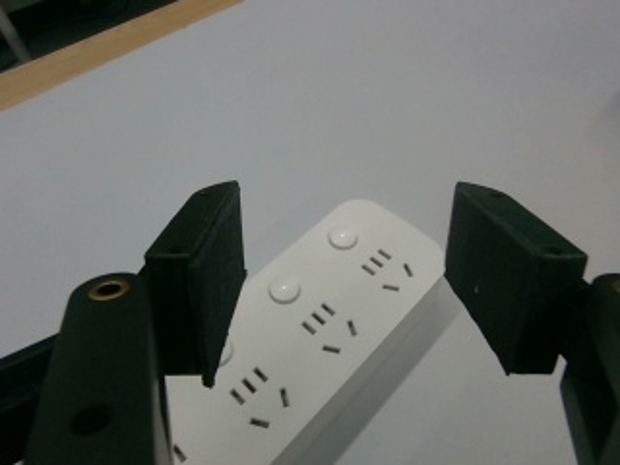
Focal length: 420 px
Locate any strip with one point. (324,320)
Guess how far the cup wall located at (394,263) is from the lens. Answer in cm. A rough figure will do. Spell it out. Not in view.
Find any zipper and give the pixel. Zipper not visible.
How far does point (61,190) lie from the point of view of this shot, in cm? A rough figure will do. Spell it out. Thirty centimetres.
